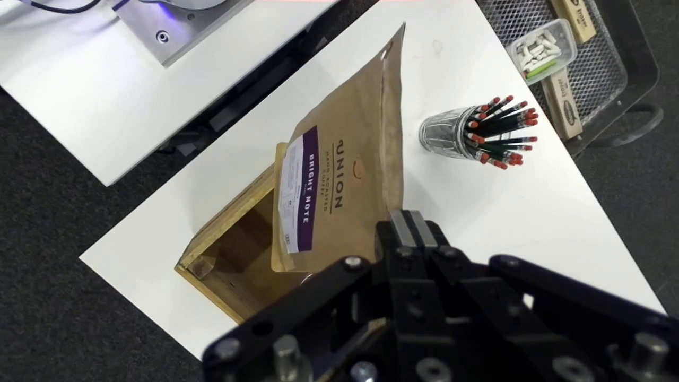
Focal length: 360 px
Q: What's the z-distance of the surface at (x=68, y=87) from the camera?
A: Maybe 49.3 cm.
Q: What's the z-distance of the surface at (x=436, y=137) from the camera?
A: Maybe 56.3 cm.
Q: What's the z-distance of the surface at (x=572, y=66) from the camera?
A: Maybe 78.0 cm.
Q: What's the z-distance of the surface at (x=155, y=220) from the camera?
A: Maybe 55.5 cm.
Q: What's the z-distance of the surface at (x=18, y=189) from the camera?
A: Maybe 117.1 cm.
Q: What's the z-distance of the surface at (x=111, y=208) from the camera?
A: Maybe 123.3 cm.
